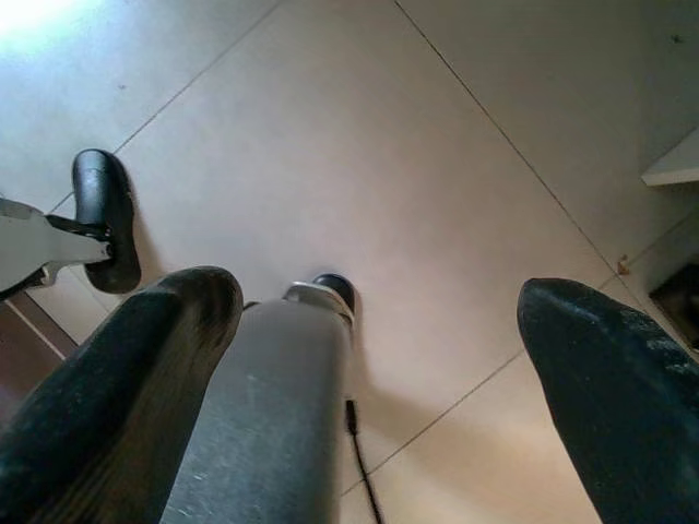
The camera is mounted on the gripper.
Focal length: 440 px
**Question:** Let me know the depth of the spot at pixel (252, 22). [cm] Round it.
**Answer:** 56 centimeters from the camera.

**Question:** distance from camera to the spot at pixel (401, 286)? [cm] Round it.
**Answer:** It's roughly 60 centimeters from the lens.

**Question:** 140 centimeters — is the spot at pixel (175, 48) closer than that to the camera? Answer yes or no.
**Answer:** yes

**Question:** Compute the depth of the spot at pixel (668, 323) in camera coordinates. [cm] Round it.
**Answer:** 60 centimeters.

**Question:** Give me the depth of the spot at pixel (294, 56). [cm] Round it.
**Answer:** I'd say 56 centimeters.

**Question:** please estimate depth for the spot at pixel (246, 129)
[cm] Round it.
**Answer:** 58 centimeters from the camera.

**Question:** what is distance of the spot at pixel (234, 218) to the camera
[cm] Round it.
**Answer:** About 60 centimeters from the camera.

